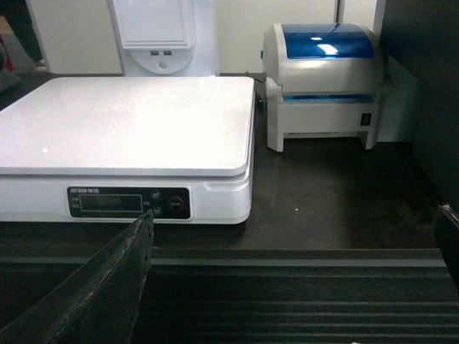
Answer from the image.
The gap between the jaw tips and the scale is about 32.4 cm.
